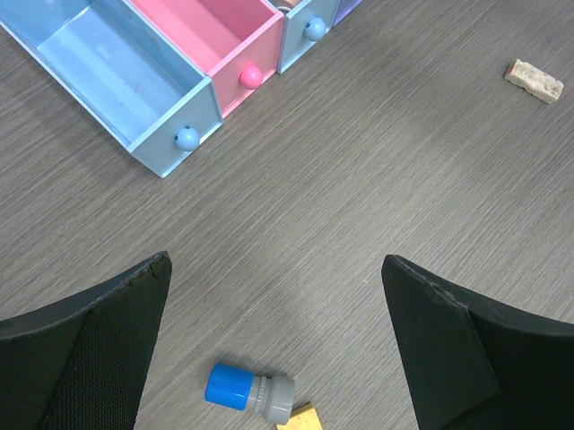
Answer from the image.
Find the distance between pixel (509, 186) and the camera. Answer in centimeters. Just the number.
34
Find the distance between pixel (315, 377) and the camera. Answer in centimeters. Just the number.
29
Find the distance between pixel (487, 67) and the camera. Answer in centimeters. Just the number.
36
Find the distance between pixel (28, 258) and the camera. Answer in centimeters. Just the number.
28
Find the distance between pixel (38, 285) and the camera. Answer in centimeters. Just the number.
28
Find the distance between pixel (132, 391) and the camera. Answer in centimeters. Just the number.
11
